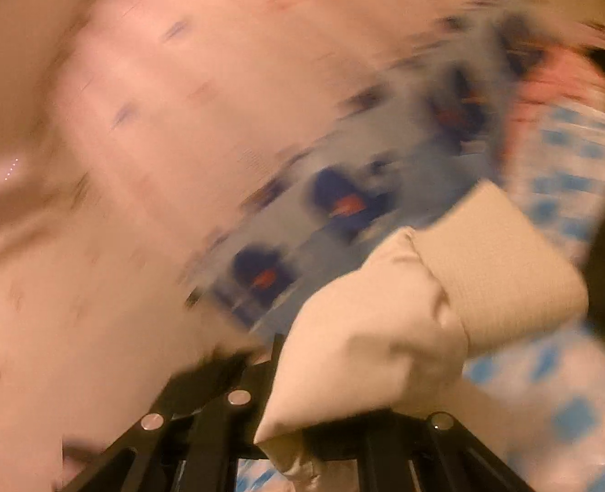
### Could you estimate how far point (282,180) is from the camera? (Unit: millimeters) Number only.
816

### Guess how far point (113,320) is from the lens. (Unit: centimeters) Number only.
105.0

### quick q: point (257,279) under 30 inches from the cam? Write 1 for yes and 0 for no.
0

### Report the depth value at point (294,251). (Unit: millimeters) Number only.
888

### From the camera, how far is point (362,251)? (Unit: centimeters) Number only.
78.4

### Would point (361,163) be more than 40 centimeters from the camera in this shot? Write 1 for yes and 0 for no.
1

